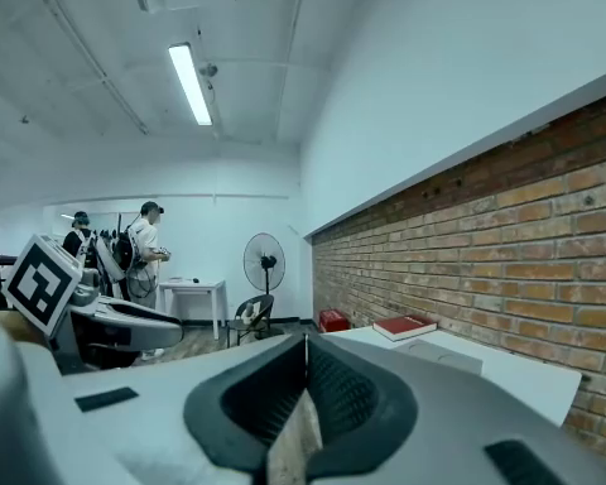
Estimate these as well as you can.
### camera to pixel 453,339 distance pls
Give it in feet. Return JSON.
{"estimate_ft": 1.9}

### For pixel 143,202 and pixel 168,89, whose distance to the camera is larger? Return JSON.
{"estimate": "pixel 143,202"}

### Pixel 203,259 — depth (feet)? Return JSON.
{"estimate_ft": 8.9}

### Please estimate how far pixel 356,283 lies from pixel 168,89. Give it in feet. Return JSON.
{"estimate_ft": 10.9}

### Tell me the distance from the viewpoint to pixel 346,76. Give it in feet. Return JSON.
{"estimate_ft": 4.1}

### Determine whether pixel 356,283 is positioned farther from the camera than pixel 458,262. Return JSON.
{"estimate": true}

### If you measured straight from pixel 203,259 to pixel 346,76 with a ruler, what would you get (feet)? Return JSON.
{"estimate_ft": 9.4}

